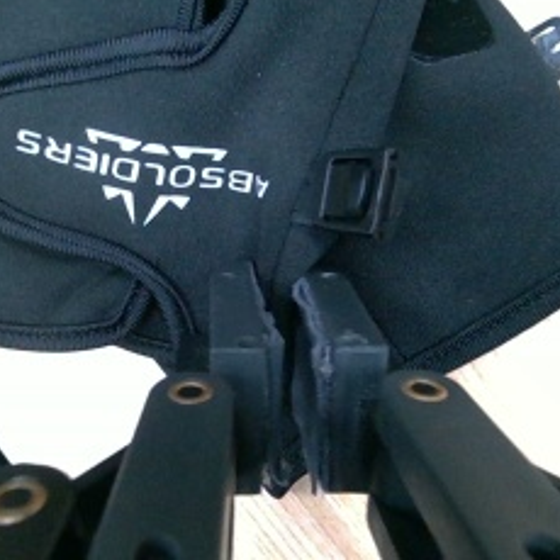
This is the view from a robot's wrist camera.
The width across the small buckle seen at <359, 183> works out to 1.1 cm.
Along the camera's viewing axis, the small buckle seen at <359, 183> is 8.0 cm out.
